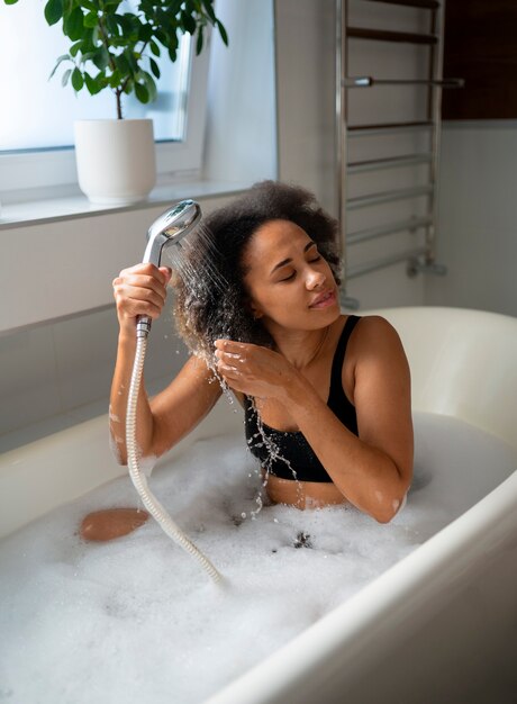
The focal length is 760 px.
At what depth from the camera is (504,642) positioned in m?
1.24

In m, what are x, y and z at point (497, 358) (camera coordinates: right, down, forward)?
(0.64, 0.02, 2.04)

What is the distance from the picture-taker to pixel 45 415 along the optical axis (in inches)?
74.9

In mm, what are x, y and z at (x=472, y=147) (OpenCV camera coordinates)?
(798, -760, 2850)

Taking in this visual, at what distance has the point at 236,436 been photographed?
1.91 meters

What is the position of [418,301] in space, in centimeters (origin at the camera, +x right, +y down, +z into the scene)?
(65, -20, 312)

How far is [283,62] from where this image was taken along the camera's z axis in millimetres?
2232

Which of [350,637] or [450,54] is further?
[450,54]

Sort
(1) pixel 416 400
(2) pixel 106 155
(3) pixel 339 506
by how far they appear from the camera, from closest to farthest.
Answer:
(3) pixel 339 506, (2) pixel 106 155, (1) pixel 416 400

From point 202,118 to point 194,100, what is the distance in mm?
71

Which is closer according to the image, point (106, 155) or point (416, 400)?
point (106, 155)

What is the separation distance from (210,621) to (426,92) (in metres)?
2.26

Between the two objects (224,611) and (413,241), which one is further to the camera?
(413,241)

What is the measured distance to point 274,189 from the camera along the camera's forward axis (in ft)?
4.74

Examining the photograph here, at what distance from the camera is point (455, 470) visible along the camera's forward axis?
1.76 meters

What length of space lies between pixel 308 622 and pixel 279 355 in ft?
1.35

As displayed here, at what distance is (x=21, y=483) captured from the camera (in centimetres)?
152

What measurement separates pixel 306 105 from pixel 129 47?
755mm

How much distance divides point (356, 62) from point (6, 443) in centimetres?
166

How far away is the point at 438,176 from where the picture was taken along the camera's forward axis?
115 inches

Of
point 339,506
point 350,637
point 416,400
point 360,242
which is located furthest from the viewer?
point 360,242

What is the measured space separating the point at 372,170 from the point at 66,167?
1.09 meters

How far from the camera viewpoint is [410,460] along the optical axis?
128cm
